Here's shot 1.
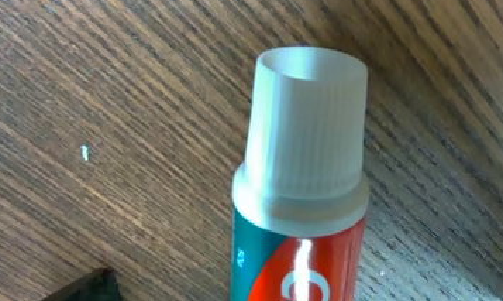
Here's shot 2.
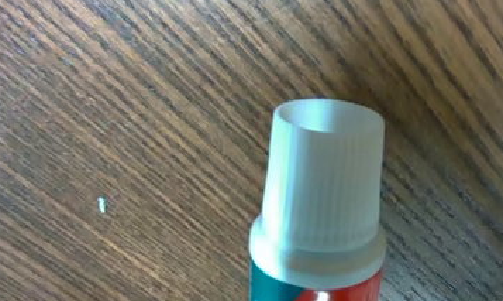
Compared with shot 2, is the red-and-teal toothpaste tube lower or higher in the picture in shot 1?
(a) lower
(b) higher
(b) higher
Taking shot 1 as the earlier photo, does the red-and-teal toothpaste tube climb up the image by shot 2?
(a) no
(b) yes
(a) no
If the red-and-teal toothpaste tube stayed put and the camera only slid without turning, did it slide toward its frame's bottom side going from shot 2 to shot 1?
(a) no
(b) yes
(b) yes
